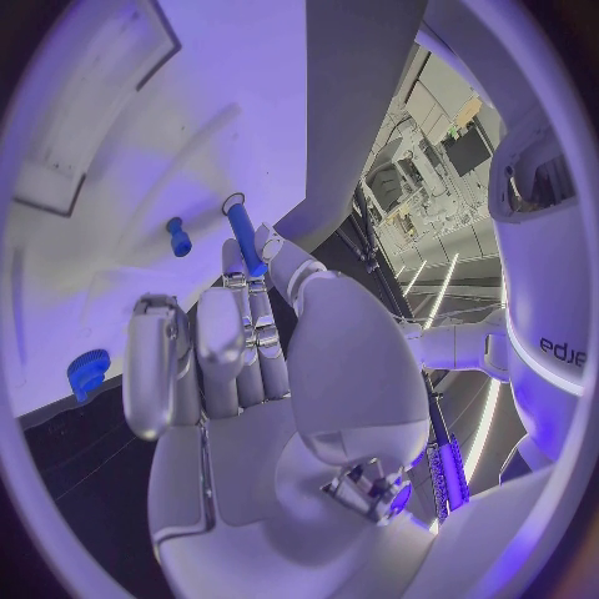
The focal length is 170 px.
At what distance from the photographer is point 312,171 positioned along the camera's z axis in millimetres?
184

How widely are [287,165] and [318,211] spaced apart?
0.188 meters

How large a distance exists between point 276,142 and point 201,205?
6.9cm

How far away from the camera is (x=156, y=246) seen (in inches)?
3.96

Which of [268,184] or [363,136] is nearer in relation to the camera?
[268,184]

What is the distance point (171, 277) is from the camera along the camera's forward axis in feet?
0.467

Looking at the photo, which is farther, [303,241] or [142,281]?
[303,241]

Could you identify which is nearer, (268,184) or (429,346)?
(268,184)

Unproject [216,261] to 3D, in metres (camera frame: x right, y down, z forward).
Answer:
(-0.094, -0.036, 0.193)

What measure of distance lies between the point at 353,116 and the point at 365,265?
1.861 feet

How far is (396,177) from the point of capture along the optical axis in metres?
1.423

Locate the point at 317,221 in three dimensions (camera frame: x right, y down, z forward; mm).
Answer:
(54, -139, 367)

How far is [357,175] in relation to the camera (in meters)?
0.294

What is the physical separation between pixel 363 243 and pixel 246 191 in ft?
2.105

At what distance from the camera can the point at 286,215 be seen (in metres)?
0.234

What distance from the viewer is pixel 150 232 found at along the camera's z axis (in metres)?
0.088

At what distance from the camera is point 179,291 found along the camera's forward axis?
0.563ft
